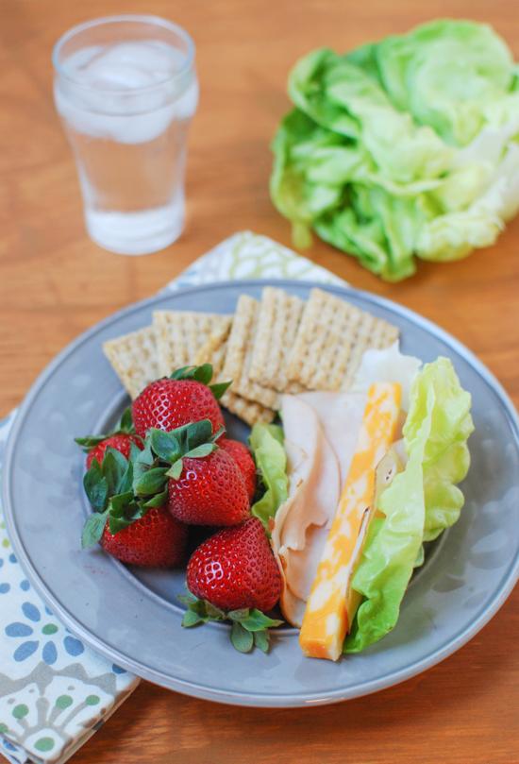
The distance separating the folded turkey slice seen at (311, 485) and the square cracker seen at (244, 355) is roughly 8.7 centimetres.
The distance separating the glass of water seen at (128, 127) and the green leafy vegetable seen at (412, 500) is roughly 25.1 centimetres.
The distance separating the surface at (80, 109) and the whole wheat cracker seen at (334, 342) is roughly 17.0 centimetres.
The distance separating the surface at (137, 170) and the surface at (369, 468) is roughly 22.3 centimetres.
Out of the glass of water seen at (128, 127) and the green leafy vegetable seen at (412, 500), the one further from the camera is the glass of water.
